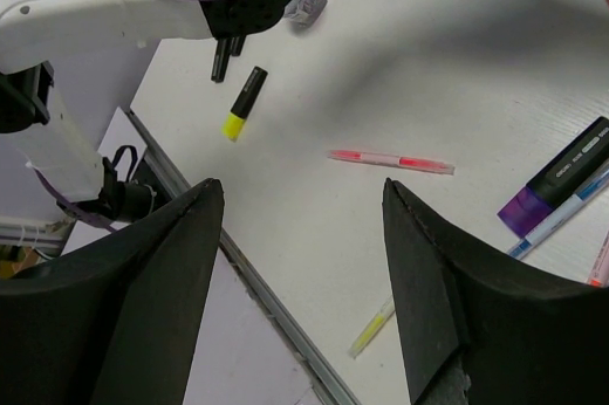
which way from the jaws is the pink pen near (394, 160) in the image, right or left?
right
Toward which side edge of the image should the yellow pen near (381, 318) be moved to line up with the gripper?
left
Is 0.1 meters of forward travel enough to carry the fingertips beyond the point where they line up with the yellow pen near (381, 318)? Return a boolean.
true
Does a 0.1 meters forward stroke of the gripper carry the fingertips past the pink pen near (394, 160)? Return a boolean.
false
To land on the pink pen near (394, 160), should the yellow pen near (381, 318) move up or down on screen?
up
